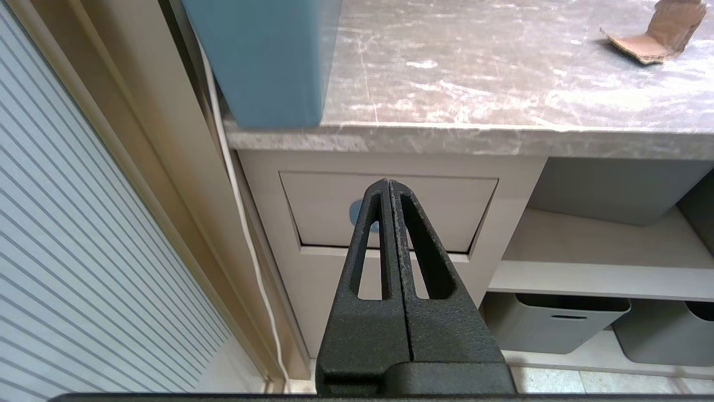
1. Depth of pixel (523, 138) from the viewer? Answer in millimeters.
373
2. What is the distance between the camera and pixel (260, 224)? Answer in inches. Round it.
26
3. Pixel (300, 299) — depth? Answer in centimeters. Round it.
85
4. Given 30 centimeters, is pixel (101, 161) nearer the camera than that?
nope
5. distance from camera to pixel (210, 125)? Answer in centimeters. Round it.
43
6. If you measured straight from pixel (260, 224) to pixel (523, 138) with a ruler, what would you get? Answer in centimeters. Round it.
46
